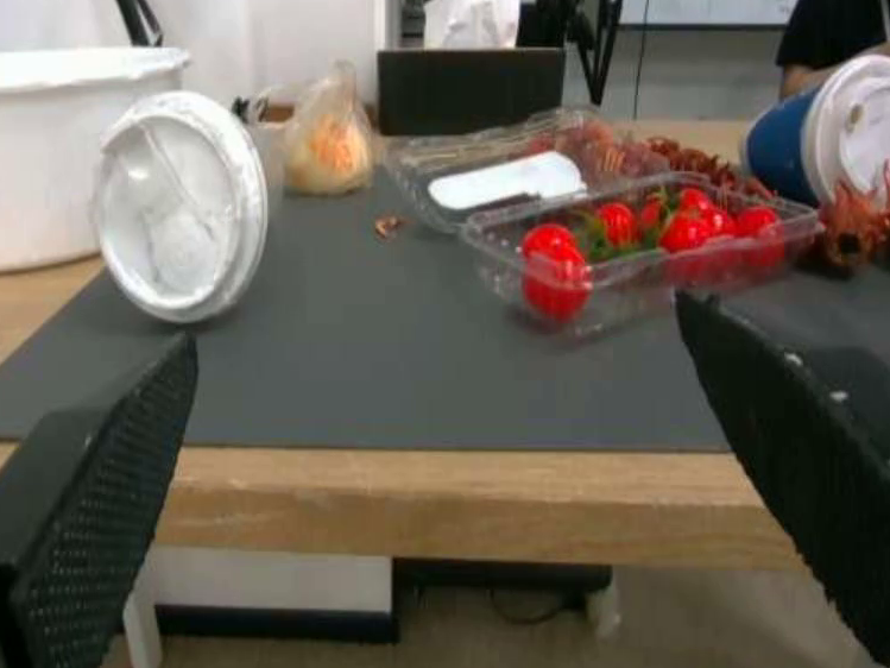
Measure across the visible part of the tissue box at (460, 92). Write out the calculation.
Physical span: about 22.7 cm
Opposite edges: (378, 93), (562, 91)
Apparent span = sqrt((562 - 378)^2 + (93 - 91)^2) = 184 px
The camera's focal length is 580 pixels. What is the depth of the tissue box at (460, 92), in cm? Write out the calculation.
Distance = focal length * physical span / apparent span = 580 * 22.7 / 184 = 71.6 cm
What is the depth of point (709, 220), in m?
0.346
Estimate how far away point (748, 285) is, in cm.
33.0
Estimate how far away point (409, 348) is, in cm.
28.4
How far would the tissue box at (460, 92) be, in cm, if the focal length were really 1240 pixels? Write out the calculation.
Distance = focal length * physical span / apparent span = 1240 * 22.7 / 184 = 153.0 cm
